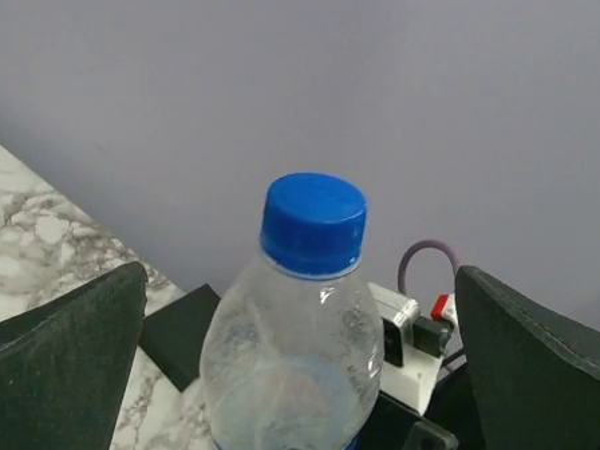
The z-distance from the camera to pixel (133, 206) is 795 mm.
The offset in depth of pixel (168, 311) relative to pixel (371, 381) is 518 mm.
The distance between the lens and pixel (30, 160) is 776 mm.
The distance from the camera to pixel (569, 248) is 688 mm.
